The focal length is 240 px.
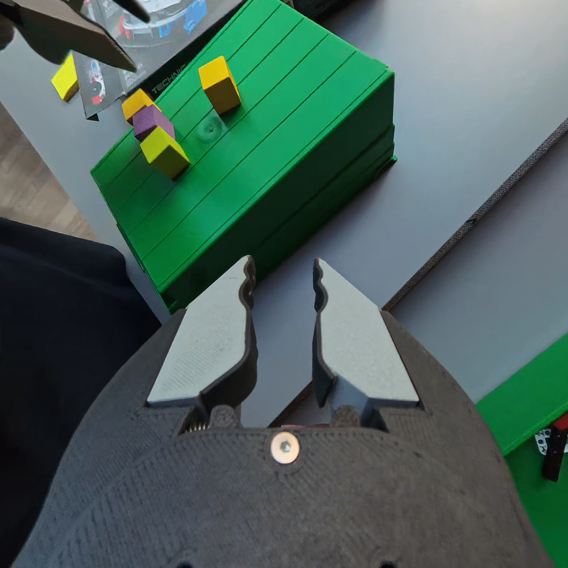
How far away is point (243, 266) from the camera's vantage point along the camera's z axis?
0.402 feet

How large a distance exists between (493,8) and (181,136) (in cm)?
38.0

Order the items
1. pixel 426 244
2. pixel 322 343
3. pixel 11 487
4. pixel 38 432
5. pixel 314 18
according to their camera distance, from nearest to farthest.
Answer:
pixel 322 343, pixel 11 487, pixel 38 432, pixel 426 244, pixel 314 18

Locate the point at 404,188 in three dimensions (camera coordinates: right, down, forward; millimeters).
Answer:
(135, -108, 267)

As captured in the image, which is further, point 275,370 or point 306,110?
point 275,370

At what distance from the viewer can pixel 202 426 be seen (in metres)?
0.066

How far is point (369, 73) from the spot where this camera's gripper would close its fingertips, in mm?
171

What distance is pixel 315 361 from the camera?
77 mm

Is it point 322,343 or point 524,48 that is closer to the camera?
point 322,343

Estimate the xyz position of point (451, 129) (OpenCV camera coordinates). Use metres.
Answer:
(0.184, -0.170, 0.263)

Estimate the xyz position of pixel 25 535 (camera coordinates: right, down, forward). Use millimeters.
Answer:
(-165, 161, 153)

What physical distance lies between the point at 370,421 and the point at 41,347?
28.3 centimetres

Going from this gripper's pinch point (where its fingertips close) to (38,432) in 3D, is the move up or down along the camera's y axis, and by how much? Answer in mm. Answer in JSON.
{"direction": "down", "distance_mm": 128}

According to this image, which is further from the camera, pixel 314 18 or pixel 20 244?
pixel 314 18

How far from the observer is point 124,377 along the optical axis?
6.8 cm

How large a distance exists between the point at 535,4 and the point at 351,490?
479 millimetres

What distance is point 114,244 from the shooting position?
382 millimetres

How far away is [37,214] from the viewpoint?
1.760m

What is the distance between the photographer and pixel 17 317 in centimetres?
21.2

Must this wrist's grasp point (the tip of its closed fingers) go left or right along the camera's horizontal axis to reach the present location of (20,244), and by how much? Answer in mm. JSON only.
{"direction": "left", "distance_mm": 293}

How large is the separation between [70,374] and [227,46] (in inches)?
13.89

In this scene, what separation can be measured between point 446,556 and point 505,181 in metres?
0.319

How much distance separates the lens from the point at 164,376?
0.068 meters

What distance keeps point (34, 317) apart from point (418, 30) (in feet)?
1.742

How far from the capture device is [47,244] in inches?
11.30

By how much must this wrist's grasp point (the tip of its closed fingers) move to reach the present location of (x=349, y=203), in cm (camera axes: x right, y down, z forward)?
(7.8, -8.2, 13.0)

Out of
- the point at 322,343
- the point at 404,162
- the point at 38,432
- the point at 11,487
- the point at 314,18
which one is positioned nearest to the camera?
the point at 322,343
